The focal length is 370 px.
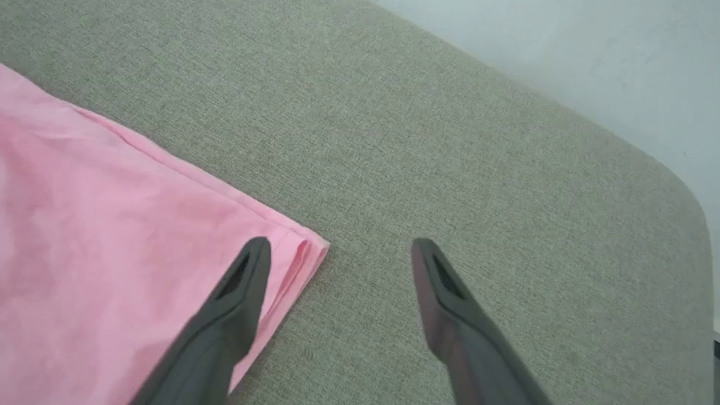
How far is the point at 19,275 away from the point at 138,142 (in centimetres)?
9.8

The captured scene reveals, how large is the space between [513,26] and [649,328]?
35.3 centimetres

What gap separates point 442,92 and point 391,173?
11.4 cm

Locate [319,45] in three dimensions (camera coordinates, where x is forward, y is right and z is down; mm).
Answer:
(327, -36, -140)

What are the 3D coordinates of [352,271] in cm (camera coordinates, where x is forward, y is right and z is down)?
(23.7, -0.5, 4.4)

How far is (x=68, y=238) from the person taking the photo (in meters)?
0.196

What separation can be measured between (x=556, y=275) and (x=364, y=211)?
0.493 ft

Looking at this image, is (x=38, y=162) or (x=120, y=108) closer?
(x=38, y=162)

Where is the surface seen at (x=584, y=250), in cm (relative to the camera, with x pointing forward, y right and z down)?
(29.4, 17.5, 3.7)

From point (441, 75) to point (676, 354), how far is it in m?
0.293

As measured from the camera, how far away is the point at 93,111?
241mm

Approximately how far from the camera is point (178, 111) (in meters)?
0.256

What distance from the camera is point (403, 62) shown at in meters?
0.348

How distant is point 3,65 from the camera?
22.3 cm

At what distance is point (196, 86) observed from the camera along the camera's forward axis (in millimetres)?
271

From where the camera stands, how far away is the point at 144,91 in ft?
0.843

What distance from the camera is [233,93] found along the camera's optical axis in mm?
276

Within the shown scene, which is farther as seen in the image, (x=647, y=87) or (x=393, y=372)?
(x=647, y=87)

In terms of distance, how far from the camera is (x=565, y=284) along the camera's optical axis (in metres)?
0.274

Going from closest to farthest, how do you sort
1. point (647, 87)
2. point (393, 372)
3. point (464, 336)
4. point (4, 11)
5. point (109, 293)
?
point (464, 336)
point (109, 293)
point (393, 372)
point (4, 11)
point (647, 87)

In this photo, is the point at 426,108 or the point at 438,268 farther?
the point at 426,108

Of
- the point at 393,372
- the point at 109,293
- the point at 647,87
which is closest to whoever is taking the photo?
the point at 109,293

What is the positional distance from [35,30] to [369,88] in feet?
0.855
